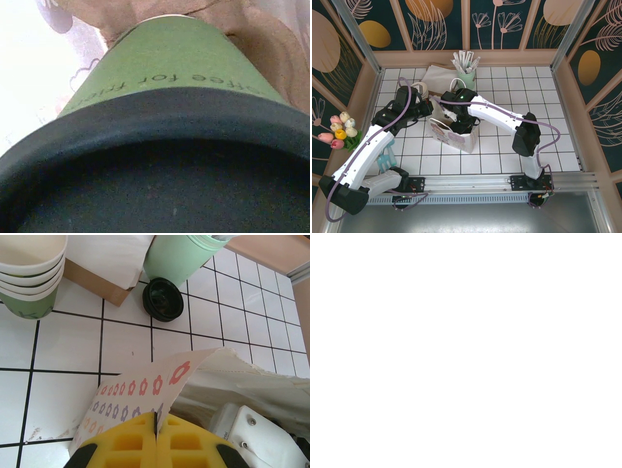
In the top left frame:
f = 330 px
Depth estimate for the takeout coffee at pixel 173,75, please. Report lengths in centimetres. 7.4 centimetres
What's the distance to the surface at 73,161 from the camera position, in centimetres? 6.2 centimetres
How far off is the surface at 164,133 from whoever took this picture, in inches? 2.2 inches
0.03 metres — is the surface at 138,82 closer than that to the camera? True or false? false
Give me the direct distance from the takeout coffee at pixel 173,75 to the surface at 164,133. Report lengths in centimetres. 2.3 centimetres
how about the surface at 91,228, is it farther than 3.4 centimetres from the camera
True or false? true
